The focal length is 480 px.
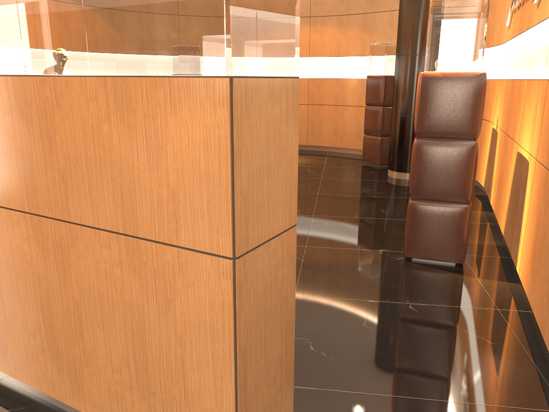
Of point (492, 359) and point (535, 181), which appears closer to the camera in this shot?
point (492, 359)

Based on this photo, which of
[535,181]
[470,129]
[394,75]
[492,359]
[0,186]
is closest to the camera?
[0,186]

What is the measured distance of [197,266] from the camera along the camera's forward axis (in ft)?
4.81

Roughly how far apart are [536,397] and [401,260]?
5.72 feet

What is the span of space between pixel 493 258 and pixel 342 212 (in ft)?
5.74

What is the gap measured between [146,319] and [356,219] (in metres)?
3.67

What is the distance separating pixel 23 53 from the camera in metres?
1.65

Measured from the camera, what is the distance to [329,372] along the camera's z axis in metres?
2.42

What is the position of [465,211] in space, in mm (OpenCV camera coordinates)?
(1468, 43, 3652)

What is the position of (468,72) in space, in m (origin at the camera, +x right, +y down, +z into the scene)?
(1.40, -0.96, 3.42)

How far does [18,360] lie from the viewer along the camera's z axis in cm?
213

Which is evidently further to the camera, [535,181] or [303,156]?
[303,156]

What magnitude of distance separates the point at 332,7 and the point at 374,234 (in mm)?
6004

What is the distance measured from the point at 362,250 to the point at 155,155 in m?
2.98

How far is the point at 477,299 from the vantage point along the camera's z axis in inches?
128

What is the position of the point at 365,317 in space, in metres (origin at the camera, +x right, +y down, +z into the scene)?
(0.57, 0.70, 2.98)

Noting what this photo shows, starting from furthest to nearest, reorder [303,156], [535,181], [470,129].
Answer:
[303,156] → [470,129] → [535,181]

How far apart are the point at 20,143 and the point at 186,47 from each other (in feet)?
2.84

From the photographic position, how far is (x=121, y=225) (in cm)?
160

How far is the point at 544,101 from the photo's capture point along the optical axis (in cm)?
306

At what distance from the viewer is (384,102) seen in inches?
302

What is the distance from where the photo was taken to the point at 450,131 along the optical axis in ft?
11.6

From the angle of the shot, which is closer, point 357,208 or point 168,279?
point 168,279
